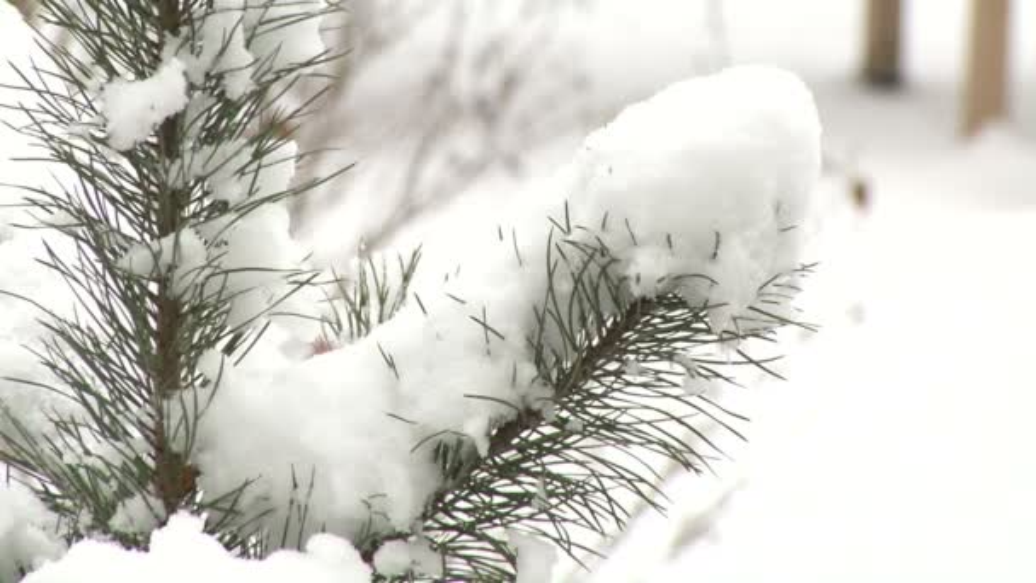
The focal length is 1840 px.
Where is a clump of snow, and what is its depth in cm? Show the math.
Location: (479, 370)
Edges: (213, 493), (811, 115)
Span in the image = sqrt((811 - 213)^2 + (493 - 115)^2) = 707 px
True span: about 28.0 cm
Depth = focal length * true span / span in the image = 1840 * 28.0 / 707 = 72.9 cm
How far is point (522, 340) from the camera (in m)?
0.73
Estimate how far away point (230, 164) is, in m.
0.72
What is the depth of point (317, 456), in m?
0.73
